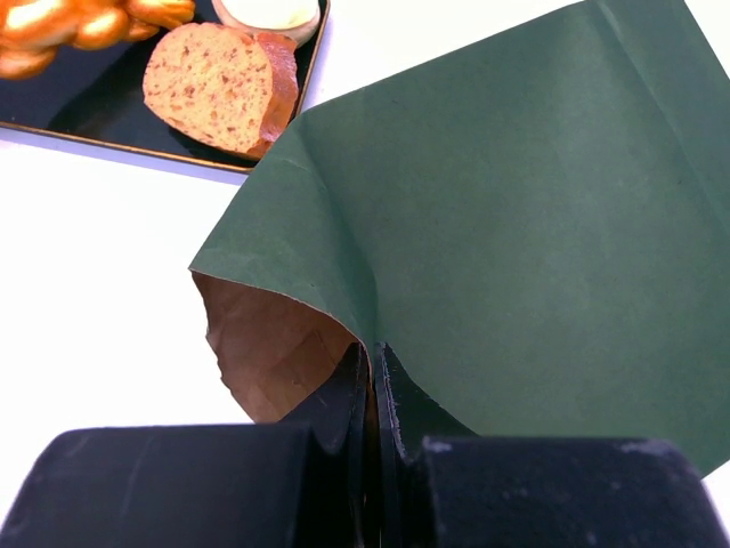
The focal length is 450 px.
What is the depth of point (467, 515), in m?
0.031
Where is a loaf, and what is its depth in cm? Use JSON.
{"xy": [221, 85], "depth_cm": 31.1}
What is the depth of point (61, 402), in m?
0.305
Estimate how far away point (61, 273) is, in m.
0.326
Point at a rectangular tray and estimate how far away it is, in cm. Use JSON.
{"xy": [84, 99], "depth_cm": 35.2}
